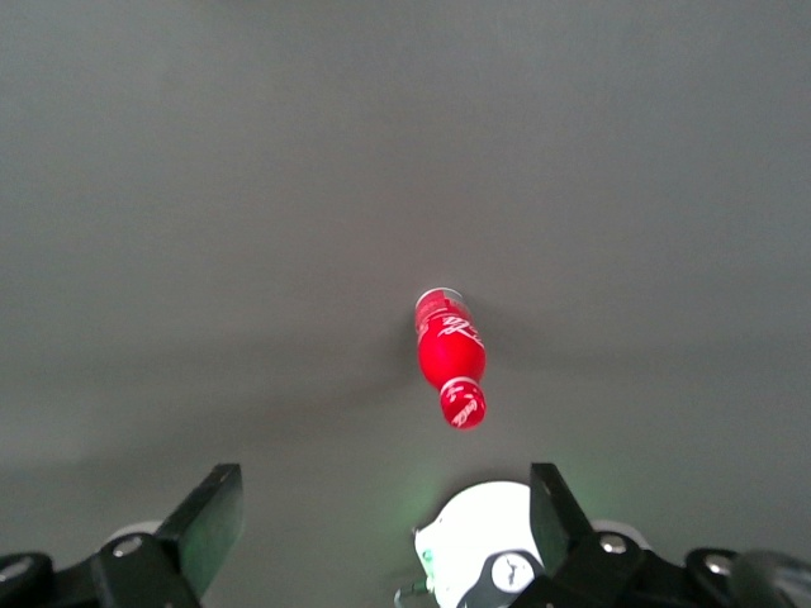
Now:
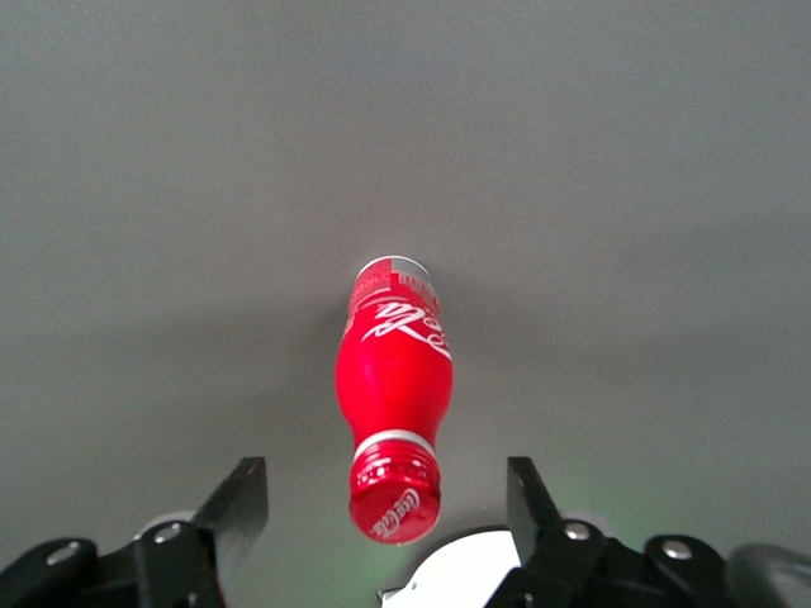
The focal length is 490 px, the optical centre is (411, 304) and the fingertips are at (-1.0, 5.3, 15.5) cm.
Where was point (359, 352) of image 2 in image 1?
[435, 344]
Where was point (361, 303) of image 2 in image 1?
[430, 316]
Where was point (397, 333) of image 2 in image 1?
[456, 333]
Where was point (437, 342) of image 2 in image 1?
[479, 340]
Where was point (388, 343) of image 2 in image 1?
[452, 340]
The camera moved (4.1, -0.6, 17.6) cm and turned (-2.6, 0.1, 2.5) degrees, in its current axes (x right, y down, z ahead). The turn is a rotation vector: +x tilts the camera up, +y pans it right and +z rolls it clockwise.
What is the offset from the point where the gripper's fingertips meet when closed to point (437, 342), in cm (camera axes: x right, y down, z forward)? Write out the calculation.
In image 1: (479, 340)
Lens distortion: small
Without the rotation = (479, 340) rotated by (2.6, -0.1, -2.5) degrees = (479, 315)
Parallax in x = 479 − 437 = 42 px
Pixels from centre = 479 − 411 = 68 px
Depth = (focal length × move right − pixels from centre × move ahead) / parallax = (490 × 4.1 − 68 × 17.6) / 42 = (2009 − 1196.8) / 42 = 812.2 / 42 = 19.3 cm
Right of the camera = (x − centre x) × depth / focal length = (437 − 411) × 19.3 / 490 = 1.0 cm
Down from the camera = (y − centre y) × depth / focal length = (342 − 304) × 19.3 / 490 = 1.5 cm
From the fingertips = (right, down, depth) − fingertips = (1.0, 1.5, 19.3) − (-1.0, 5.3, 15.5) = (2.0, -3.8, 3.8) cm
Is that point where the fingertips would close? no
